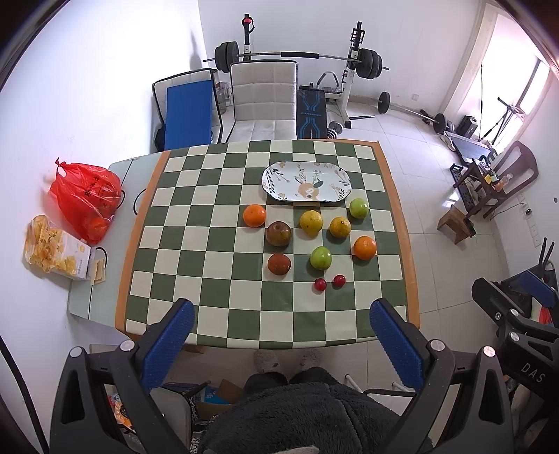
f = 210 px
- Between the small orange fruit near (x=253, y=215) and the oval plate near (x=288, y=180), which is tinier in actual size?
(1) the oval plate
(2) the small orange fruit
- 2
- What is the camera-frame offset (left/right, up/down, forward/back) of the oval plate near (x=288, y=180) relative to the small orange fruit near (x=253, y=215)?
(1) 9.4 cm right, then 11.8 cm up, then 9.4 cm forward
(2) 9.4 cm right, then 11.8 cm down, then 9.4 cm forward
(3) 9.4 cm left, then 11.8 cm up, then 9.4 cm forward
(4) 9.4 cm left, then 11.8 cm down, then 9.4 cm forward
- 1
